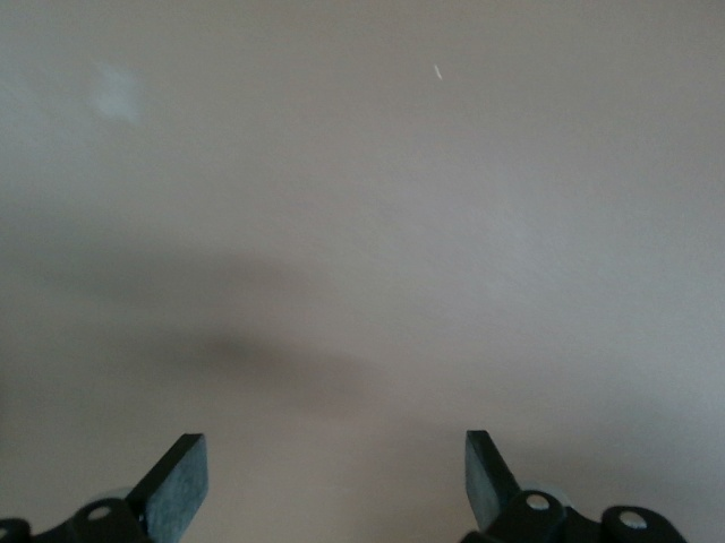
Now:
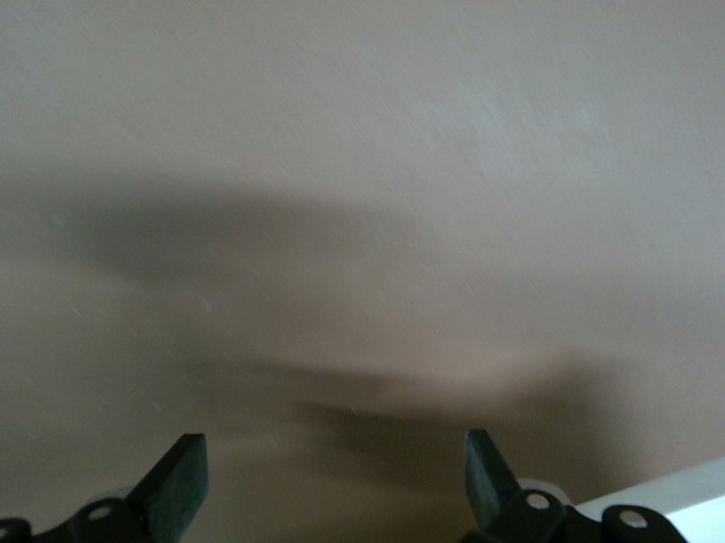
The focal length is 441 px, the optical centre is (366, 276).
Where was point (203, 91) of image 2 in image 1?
[432, 433]
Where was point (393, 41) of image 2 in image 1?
[524, 415]
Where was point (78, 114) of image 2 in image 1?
[371, 442]
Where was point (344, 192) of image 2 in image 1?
hidden
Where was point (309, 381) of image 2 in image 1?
out of view
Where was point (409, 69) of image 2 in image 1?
[530, 427]
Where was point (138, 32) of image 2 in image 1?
[408, 407]
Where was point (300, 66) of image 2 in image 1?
[479, 424]
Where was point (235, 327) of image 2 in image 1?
out of view
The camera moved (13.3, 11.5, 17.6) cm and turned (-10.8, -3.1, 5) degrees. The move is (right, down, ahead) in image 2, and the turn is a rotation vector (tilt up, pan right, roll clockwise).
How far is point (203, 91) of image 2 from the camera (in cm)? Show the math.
Same point in image 1: (432, 433)
Lens distortion: small
Corrected for the turn = (432, 433) rotated by (10.8, 3.1, -5) degrees = (463, 338)
Parallax in x = 463 - 203 = 260 px
Pixels from centre = 463 - 366 = 97 px
Depth = (focal length * move right - pixels from centre * move ahead) / parallax = (441 * 13.3 - 97 * 17.6) / 260 = (5865.3 - 1707.2) / 260 = 4158.1 / 260 = 16.0 cm
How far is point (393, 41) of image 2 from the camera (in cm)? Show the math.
Same point in image 1: (524, 415)
Lens distortion: small
Corrected for the turn = (524, 415) rotated by (10.8, 3.1, -5) degrees = (553, 315)
Parallax in y = 315 - 41 = 274 px
Pixels from centre = 315 - 276 = 39 px
Depth = (focal length * move down - pixels from centre * move ahead) / parallax = (441 * 11.5 - 39 * 17.6) / 274 = (5071.5 - 686.4) / 274 = 4385.1 / 274 = 16.0 cm
